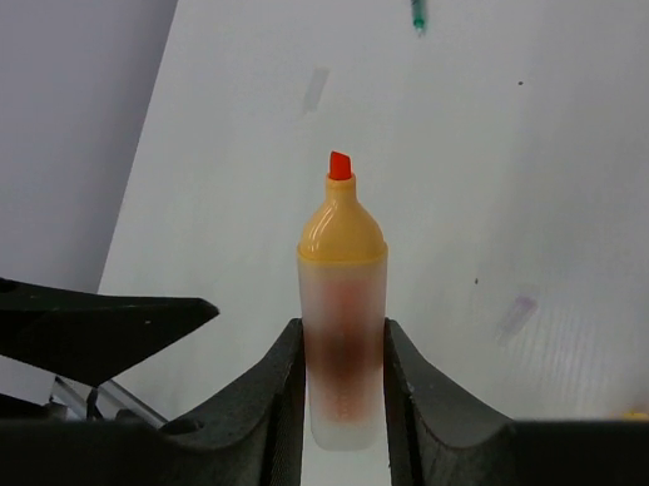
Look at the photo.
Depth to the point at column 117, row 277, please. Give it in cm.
65.3
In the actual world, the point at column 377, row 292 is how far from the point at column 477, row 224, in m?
0.215
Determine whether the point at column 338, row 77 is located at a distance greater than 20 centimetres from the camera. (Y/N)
Y
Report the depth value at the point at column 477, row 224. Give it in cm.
32.4
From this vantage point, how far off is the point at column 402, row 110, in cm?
39.1
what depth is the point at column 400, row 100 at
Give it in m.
0.396
